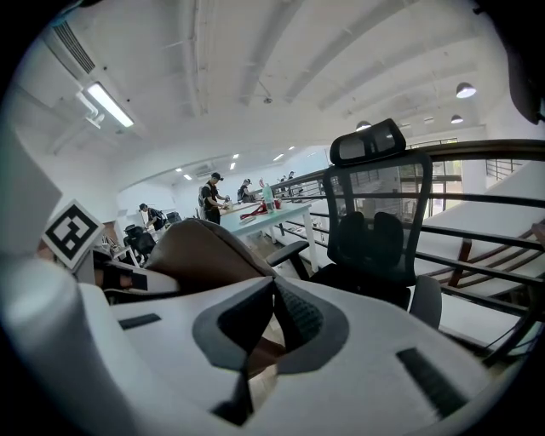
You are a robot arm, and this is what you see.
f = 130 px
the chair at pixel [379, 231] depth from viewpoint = 1.5 feet
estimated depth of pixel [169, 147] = 7.7 feet
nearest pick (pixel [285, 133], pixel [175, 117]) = pixel [175, 117]
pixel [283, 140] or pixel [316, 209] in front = pixel [316, 209]
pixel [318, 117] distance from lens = 11.9 feet
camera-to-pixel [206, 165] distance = 14.7 feet
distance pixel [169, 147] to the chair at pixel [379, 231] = 12.7 feet
